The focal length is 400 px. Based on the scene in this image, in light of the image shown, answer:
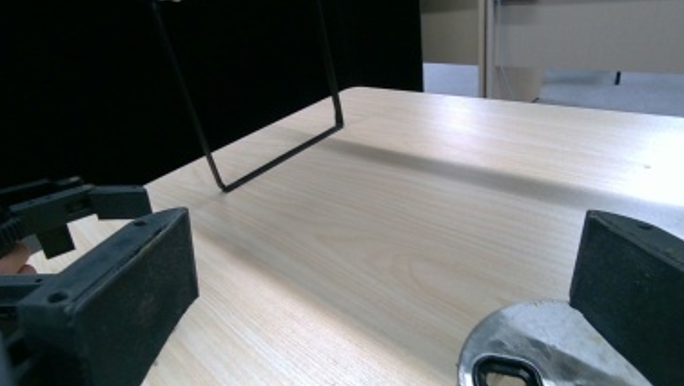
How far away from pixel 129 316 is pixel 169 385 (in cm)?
21.8

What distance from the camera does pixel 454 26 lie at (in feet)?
5.718

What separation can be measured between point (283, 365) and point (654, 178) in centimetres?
34.0

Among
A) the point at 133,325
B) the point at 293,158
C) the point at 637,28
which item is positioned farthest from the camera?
the point at 637,28

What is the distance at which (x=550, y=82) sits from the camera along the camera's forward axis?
2331 mm

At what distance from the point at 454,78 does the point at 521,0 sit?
87.9 cm

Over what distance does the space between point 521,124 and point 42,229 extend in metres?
0.476

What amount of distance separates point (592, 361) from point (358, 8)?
1179 mm

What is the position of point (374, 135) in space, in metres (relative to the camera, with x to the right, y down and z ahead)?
(0.043, -0.076, 0.518)

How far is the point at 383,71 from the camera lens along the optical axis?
1.264 m

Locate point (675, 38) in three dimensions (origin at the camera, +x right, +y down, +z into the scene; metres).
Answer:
(1.066, -0.493, 1.246)

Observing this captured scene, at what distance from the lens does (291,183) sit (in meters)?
0.441

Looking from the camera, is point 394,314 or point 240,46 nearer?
point 394,314

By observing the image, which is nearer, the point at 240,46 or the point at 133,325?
the point at 133,325

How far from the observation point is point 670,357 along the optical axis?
65 mm

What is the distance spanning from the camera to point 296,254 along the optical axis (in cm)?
33.2

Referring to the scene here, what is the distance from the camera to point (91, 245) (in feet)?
1.308

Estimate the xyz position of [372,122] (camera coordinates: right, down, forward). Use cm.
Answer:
(4.4, -10.0, 55.6)

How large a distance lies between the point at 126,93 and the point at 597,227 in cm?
129.1

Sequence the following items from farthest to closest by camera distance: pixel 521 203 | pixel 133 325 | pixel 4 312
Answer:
pixel 521 203 > pixel 4 312 > pixel 133 325

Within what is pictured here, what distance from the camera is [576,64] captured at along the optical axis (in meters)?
1.485

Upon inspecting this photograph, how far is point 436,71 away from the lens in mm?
2424

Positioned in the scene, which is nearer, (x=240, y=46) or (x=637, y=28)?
(x=240, y=46)
